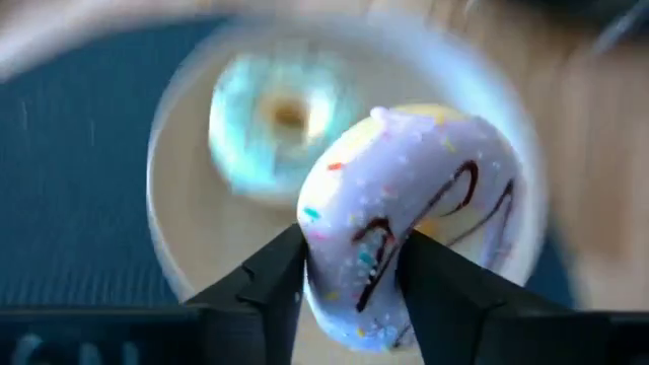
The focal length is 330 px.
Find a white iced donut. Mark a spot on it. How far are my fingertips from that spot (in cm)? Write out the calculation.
Where the fingertips would meet: pixel (357, 242), depth ≈ 11.0 cm
White iced donut: pixel (406, 203), depth ≈ 8.5 cm
Ahead = object depth − fingertip depth = 8.5 − 11.0 = -2.5 cm
Right of the fingertips ≈ 1.0 cm
Down from the fingertips ≈ -1.4 cm
Straight-line distance = √(ahead² + right² + down²) = √((-2.5)² + 1.0² + (-1.4)²) = 3.0 cm
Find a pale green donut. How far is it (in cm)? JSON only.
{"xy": [266, 127], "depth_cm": 15.9}
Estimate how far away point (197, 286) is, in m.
0.143
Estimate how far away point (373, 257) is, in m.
0.086
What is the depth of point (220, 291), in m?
0.062
